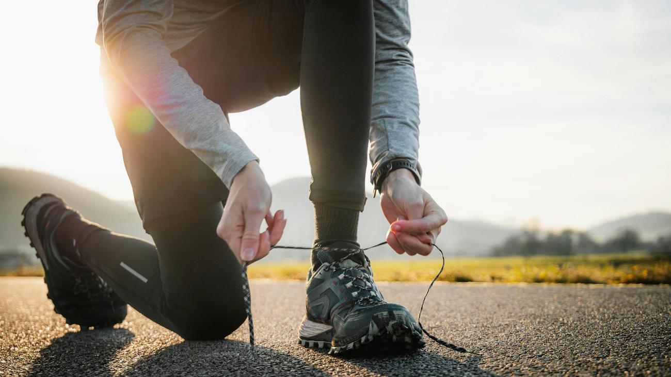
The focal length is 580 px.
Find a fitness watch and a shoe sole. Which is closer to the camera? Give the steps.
Fitness watch: pixel (391, 168), depth ~ 85.0 cm
Shoe sole: pixel (42, 259), depth ~ 115.0 cm
Comparison: 85.0 < 115.0
Answer: fitness watch
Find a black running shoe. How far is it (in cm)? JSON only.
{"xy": [67, 272], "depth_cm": 111.8}
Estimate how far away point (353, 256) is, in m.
0.812
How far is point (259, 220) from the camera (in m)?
0.618
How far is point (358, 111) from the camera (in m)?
0.808
